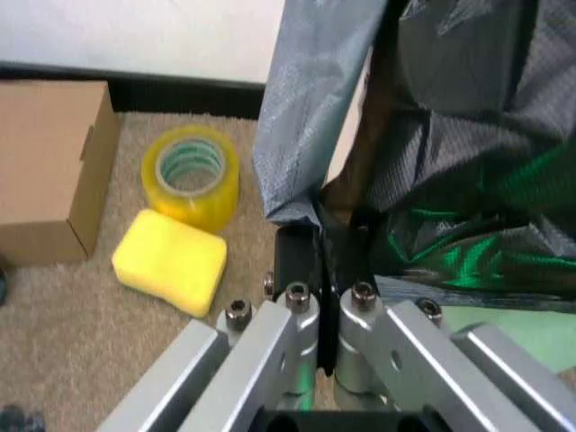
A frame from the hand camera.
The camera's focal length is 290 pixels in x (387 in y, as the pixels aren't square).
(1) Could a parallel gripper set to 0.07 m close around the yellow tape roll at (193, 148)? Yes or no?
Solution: no
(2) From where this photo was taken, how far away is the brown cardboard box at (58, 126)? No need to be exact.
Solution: 0.36 m
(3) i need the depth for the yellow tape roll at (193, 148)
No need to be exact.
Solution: 0.41 m
